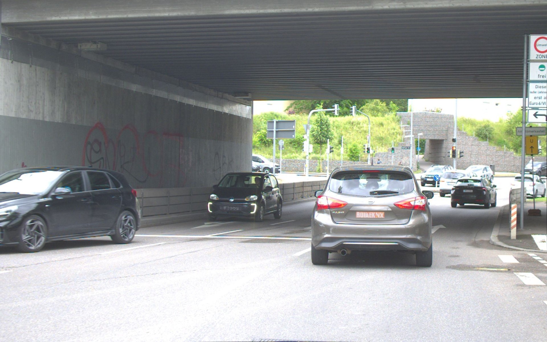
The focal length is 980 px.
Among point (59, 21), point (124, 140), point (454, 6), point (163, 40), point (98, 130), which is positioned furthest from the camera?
point (124, 140)

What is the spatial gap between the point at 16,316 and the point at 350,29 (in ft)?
52.8

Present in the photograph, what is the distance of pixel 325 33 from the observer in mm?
24937

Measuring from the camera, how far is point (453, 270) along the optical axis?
14.1 meters

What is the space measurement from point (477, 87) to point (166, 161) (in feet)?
42.5

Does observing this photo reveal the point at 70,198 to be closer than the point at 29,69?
Yes

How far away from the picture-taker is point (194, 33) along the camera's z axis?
25.2 meters

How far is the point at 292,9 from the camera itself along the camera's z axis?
22240 mm

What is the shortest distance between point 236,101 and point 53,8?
1987 centimetres

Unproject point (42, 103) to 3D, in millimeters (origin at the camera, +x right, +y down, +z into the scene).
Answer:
(-6034, -1689, 25711)

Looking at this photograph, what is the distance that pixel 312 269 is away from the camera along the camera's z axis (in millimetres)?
14123

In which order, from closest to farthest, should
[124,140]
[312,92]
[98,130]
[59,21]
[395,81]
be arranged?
[59,21] → [98,130] → [124,140] → [395,81] → [312,92]

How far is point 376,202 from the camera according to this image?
1345 centimetres

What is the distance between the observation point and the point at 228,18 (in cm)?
2268

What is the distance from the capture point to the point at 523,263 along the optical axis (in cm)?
1547

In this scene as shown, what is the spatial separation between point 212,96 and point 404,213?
27.1m

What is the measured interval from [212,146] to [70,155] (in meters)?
13.0

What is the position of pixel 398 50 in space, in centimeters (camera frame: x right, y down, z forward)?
(364, -333, 2802)

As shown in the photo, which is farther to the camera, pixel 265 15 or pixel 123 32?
pixel 123 32

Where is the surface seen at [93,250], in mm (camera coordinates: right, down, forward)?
(-3114, 1444, 17029)

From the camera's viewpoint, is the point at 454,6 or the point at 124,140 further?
the point at 124,140

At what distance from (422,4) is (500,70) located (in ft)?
39.5

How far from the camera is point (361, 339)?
8.37 metres
